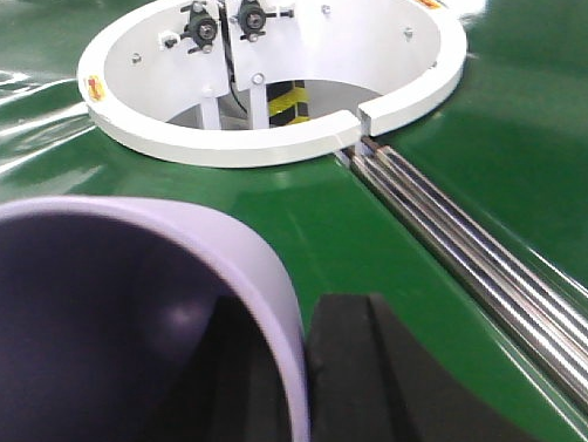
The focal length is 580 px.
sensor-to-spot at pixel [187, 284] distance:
181 millimetres
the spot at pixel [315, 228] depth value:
680 millimetres
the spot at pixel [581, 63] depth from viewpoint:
923 millimetres
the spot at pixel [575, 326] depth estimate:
570 millimetres
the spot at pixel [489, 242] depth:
655 millimetres
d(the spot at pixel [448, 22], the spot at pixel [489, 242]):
478 millimetres
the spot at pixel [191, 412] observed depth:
85 millimetres
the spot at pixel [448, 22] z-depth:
966 millimetres
